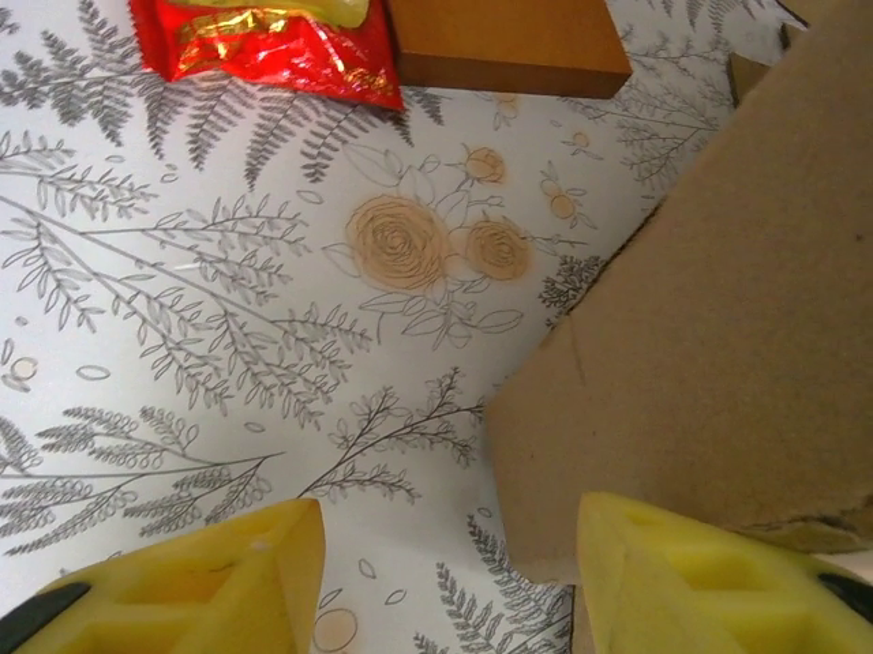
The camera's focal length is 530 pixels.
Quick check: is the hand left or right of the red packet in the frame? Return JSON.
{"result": "right"}
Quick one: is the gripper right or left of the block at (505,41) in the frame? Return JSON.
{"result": "left"}
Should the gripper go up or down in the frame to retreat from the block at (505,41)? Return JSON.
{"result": "down"}
